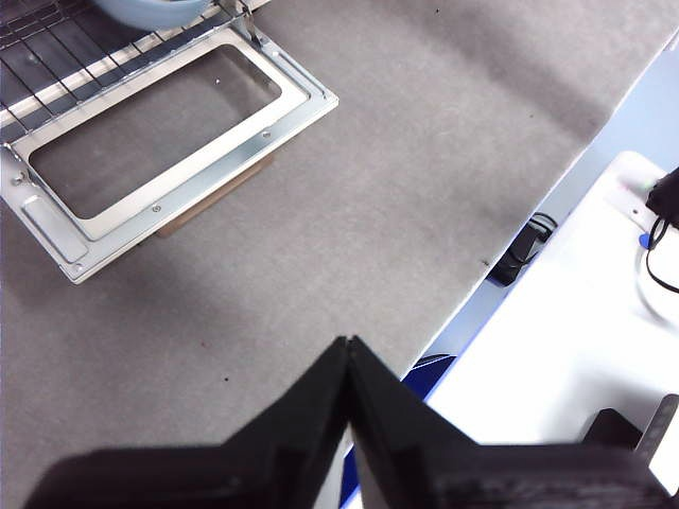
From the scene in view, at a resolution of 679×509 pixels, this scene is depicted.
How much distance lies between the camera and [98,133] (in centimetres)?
48.4

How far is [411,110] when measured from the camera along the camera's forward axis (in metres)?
0.552

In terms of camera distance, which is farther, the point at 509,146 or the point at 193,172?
the point at 509,146

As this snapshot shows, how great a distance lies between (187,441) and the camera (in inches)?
15.16

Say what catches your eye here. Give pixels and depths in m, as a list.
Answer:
- open door (159,138): 0.491 m

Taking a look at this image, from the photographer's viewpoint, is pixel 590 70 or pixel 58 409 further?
pixel 590 70

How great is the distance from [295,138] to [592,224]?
0.331 metres

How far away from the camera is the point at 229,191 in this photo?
1.568 feet

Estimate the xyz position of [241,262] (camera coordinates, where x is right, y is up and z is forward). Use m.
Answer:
(-0.099, -0.007, 0.451)

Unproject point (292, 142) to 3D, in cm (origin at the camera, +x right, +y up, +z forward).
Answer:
(-5.8, 12.0, 51.3)

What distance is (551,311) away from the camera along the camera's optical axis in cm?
47.1

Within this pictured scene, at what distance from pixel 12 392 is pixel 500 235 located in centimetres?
46.0

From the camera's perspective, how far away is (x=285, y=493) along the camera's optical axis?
62mm

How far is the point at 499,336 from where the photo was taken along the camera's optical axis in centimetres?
45.5

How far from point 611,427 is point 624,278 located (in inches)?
6.26

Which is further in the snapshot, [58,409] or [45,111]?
[45,111]

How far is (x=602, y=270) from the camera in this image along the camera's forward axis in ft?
1.626

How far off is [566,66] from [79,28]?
0.553 m
